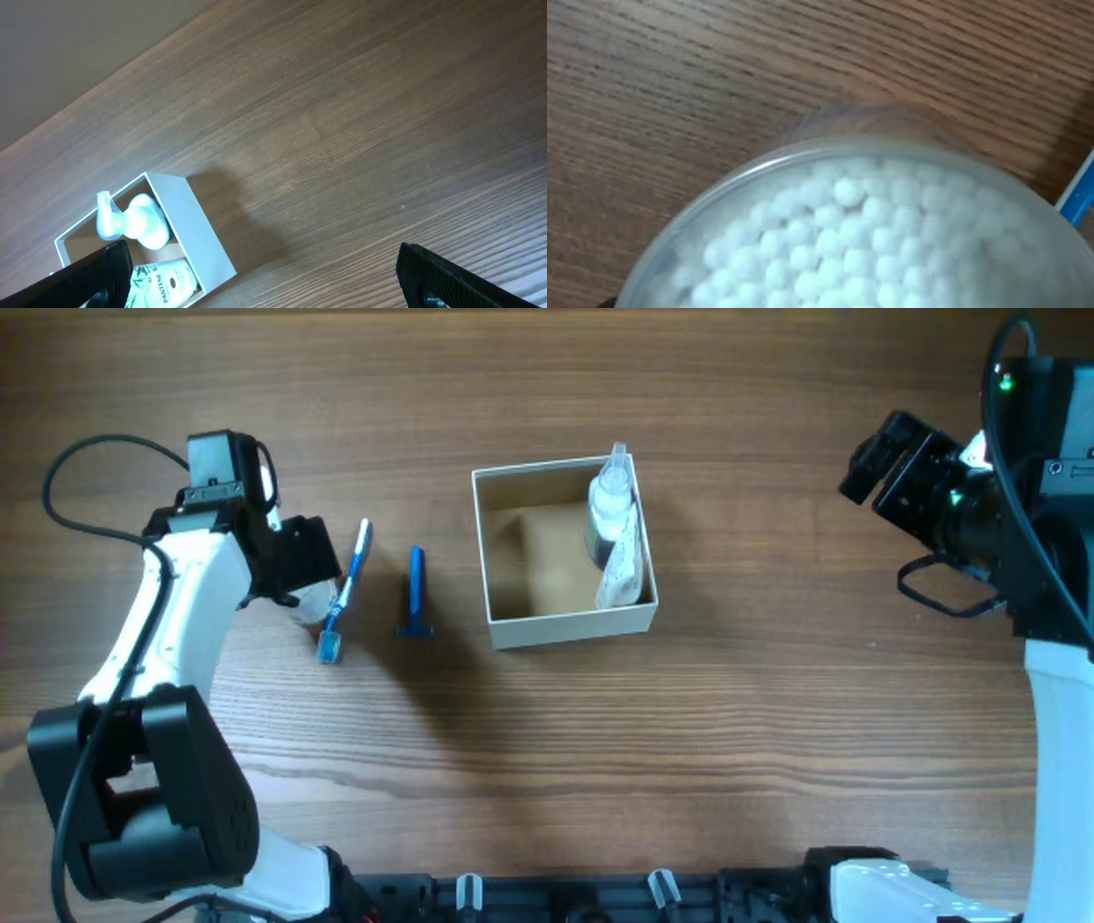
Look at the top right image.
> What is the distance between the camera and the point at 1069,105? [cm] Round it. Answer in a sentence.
From the lens, the point at 1069,105 is about 15 centimetres away.
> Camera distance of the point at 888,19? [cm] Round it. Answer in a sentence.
The distance between the lens and the point at 888,19 is 15 centimetres.
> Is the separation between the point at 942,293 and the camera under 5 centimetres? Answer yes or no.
No
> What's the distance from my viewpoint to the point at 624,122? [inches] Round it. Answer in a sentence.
Seen from the camera, the point at 624,122 lies at a depth of 7 inches.
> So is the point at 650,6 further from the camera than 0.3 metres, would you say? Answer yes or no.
No
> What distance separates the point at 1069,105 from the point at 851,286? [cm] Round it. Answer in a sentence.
The segment joining the point at 1069,105 and the point at 851,286 has a length of 10 centimetres.
